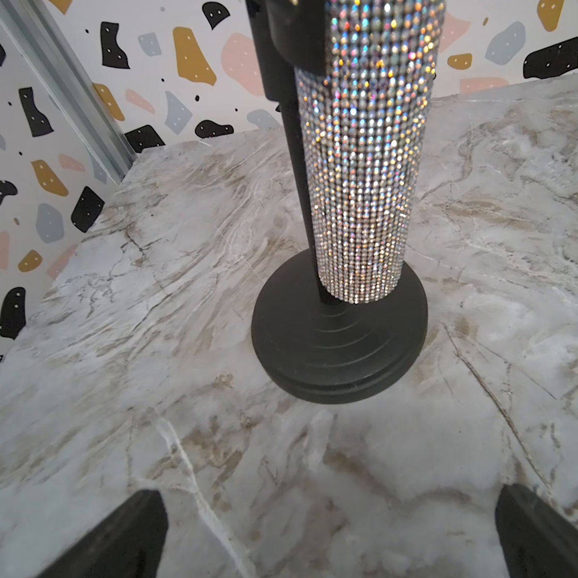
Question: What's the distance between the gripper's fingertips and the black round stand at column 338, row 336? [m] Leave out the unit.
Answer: 0.099

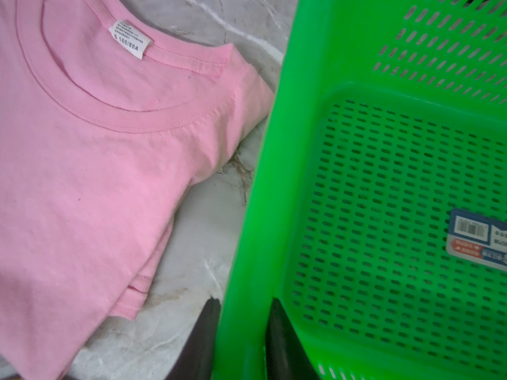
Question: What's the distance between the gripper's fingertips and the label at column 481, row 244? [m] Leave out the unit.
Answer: 0.198

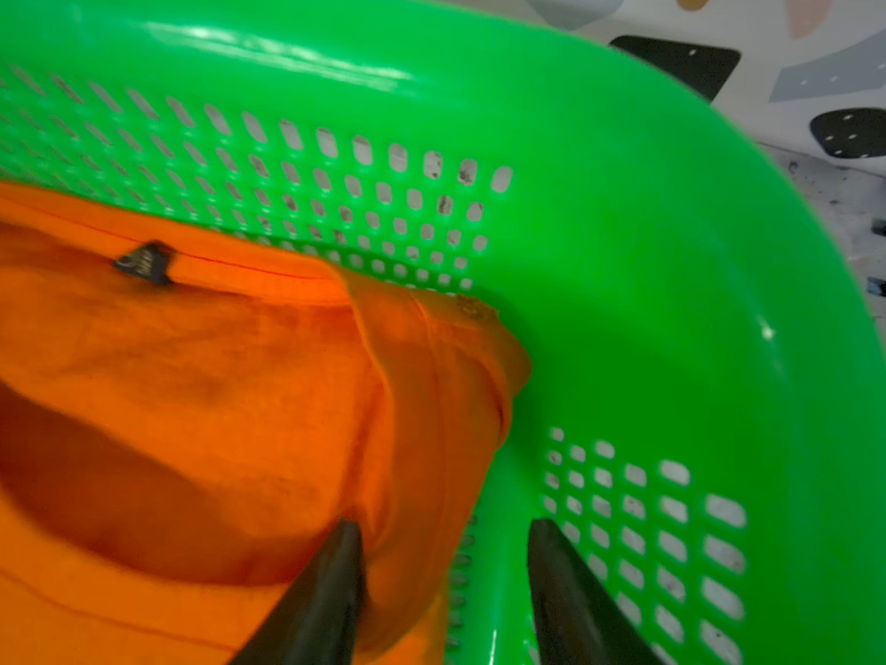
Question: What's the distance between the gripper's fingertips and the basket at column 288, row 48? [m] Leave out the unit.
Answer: 0.104

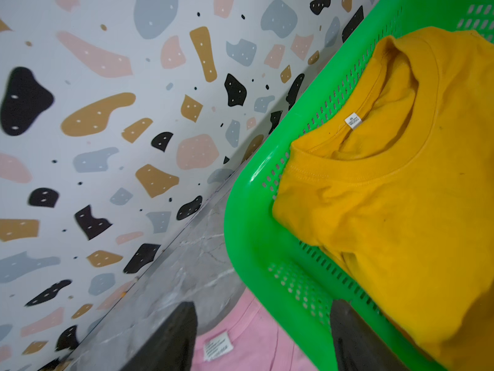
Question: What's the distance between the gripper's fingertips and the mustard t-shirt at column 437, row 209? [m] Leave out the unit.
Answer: 0.164

